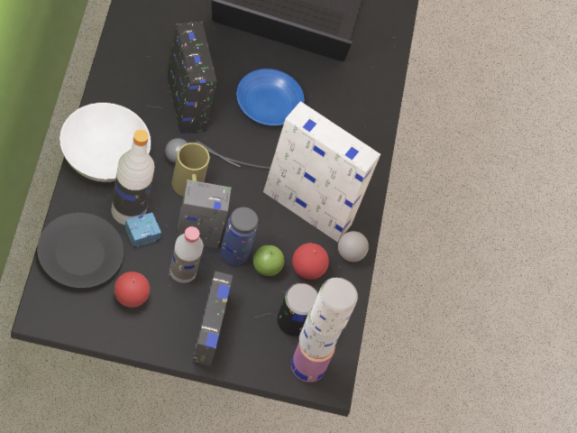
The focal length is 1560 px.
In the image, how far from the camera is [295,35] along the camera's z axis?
11.739 feet

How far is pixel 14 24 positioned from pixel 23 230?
1.053 m

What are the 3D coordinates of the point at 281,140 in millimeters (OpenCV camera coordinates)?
(-14, -161, 3290)

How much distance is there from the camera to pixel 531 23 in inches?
192.62

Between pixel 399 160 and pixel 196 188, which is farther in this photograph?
pixel 399 160

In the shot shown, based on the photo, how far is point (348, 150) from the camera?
321.4cm

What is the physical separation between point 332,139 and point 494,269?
1.327 metres

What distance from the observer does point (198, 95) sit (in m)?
3.393

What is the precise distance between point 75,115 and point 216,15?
437mm

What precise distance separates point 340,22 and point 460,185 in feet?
3.138

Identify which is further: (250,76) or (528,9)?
(528,9)

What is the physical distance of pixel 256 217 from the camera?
10.702 ft

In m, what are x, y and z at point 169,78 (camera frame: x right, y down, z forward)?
(-0.271, -0.314, 3.558)

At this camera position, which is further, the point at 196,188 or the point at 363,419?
the point at 363,419

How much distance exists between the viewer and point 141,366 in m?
3.236

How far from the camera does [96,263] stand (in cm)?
331.3

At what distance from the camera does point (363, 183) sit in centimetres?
326.1

